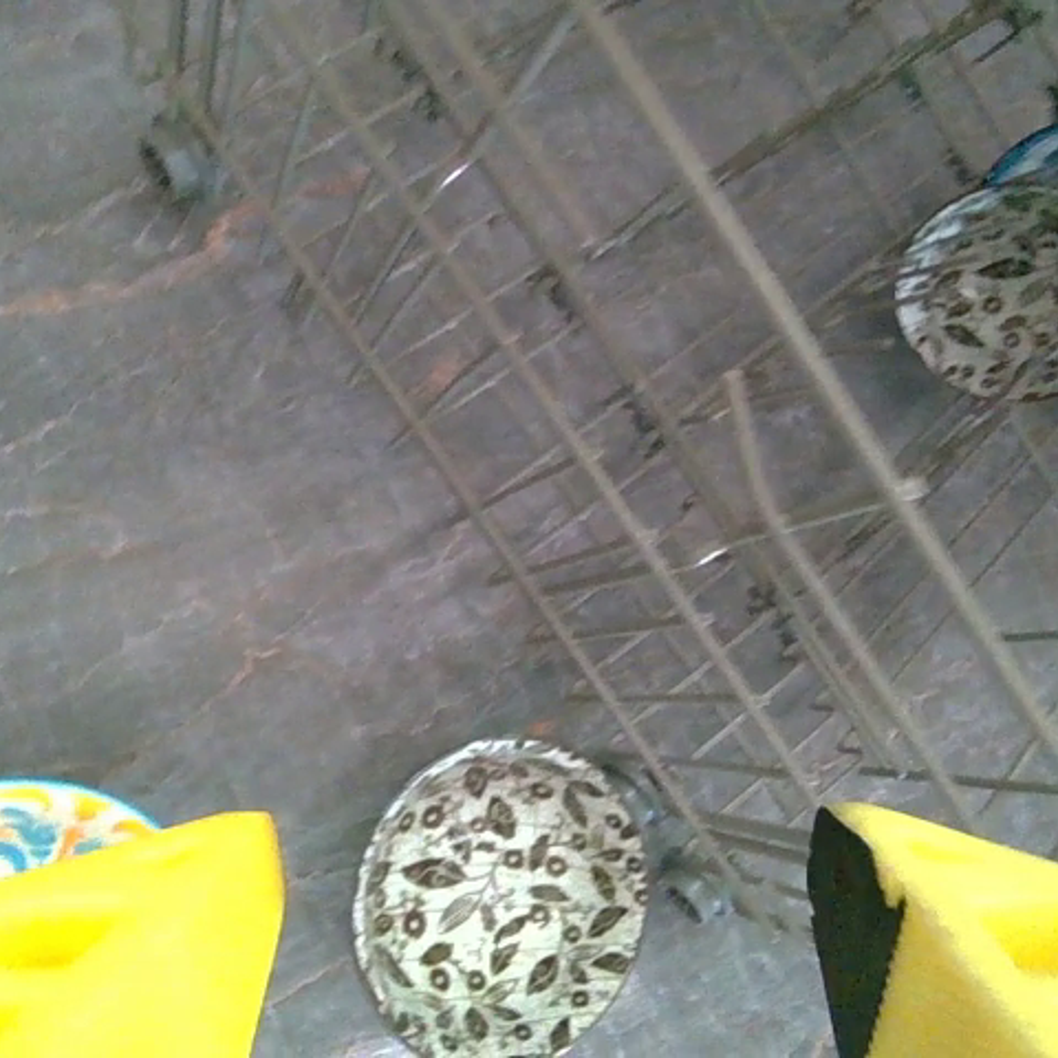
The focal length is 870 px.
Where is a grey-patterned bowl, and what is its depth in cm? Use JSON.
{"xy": [1019, 281], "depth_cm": 48.2}
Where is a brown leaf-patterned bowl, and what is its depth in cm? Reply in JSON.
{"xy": [501, 893], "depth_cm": 36.1}
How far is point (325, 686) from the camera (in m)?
0.36
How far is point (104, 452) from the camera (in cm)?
34.0
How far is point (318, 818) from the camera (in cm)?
34.8
